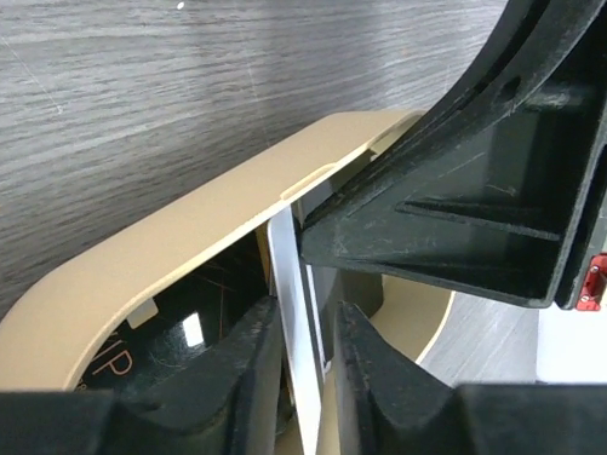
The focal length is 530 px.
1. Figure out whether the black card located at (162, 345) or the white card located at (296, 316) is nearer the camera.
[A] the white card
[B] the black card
B
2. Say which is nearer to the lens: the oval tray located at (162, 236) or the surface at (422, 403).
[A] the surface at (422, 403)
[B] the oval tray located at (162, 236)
A
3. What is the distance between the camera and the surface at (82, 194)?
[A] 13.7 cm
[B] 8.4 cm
A
